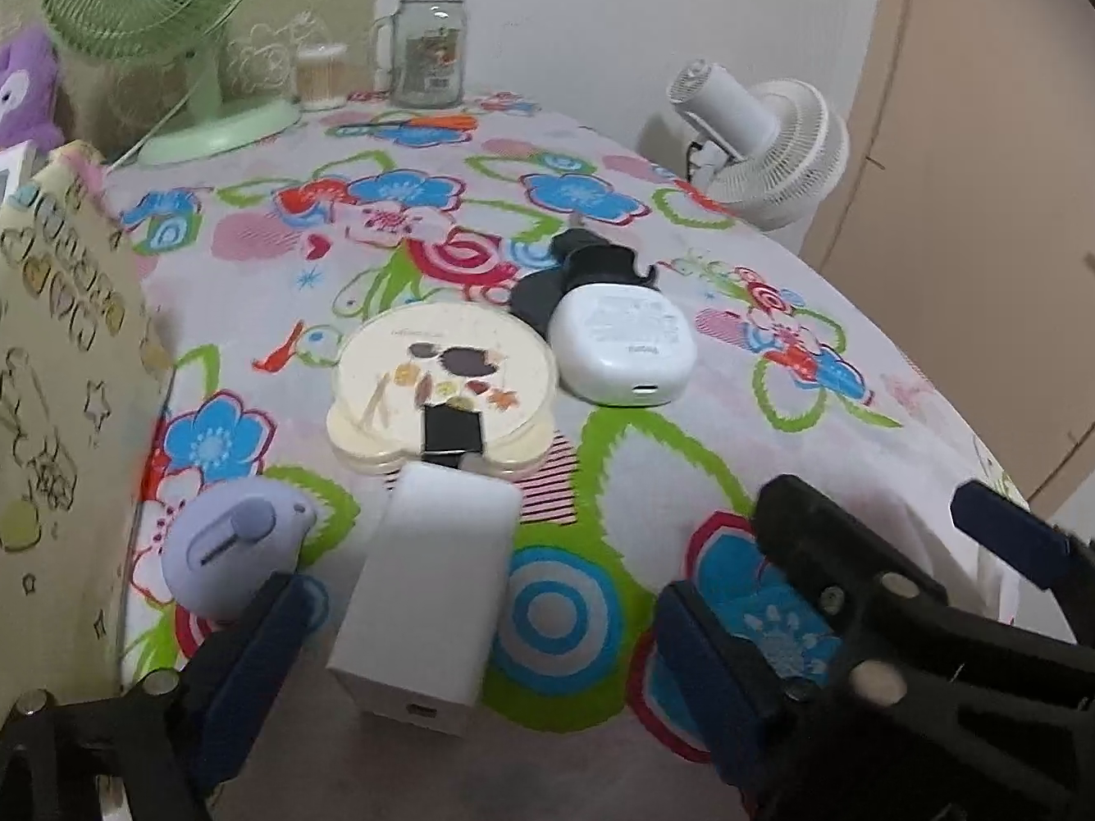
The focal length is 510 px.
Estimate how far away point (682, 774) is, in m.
0.092
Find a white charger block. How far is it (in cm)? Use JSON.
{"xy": [417, 631], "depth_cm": 7.9}
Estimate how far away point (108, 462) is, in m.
0.109
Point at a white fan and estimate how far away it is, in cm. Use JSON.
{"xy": [772, 154], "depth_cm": 53.6}
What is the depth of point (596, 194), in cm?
29.2
